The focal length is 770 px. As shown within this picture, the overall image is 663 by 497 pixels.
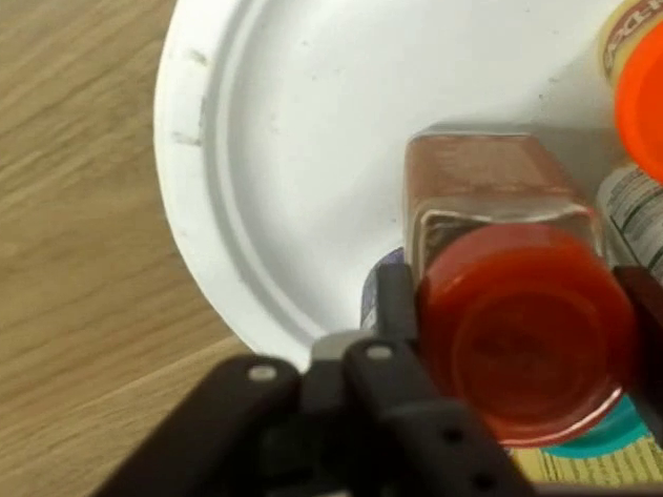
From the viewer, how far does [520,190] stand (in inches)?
6.76

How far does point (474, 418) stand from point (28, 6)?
20.3 cm

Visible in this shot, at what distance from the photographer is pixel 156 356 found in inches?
11.97

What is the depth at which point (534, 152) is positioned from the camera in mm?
202

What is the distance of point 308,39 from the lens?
0.780 feet

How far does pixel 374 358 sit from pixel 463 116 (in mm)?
142

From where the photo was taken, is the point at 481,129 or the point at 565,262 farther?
the point at 481,129

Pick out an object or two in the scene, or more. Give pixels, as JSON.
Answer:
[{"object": "teal-lidded cup", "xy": [606, 430]}]

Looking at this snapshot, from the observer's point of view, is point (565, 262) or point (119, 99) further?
point (119, 99)

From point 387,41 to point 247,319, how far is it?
0.341 ft

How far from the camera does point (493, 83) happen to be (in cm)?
24.2

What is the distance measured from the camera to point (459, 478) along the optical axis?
0.089 metres

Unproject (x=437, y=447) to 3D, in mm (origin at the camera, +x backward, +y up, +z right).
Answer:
(-95, -24, 13)

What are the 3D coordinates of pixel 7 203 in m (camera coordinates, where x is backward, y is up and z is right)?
(-0.274, 0.016, -0.112)

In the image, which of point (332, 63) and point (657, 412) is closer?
point (657, 412)

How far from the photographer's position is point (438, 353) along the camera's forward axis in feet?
0.492

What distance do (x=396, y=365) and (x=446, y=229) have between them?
53 millimetres

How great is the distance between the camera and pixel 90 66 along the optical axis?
0.248 meters
